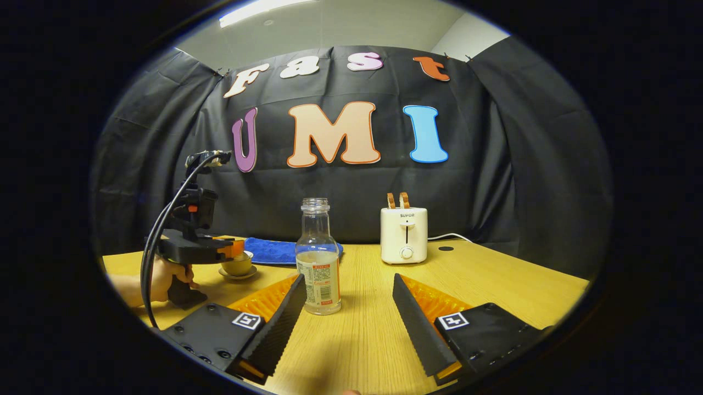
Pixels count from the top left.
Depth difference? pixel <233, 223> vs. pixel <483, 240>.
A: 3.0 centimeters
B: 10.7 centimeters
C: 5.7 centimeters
B: 10.7 centimeters
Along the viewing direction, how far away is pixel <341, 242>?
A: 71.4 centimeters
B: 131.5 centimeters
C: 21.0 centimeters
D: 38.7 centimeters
A: 71.4 centimeters
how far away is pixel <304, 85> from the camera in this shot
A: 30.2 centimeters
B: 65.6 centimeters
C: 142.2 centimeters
B: 65.6 centimeters
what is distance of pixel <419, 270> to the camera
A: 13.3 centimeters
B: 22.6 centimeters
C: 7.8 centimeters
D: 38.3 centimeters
D: 38.3 centimeters
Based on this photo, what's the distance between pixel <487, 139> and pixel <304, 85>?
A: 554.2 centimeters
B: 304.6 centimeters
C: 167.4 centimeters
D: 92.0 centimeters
D: 92.0 centimeters
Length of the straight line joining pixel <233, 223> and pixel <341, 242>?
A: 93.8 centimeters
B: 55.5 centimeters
B: 55.5 centimeters
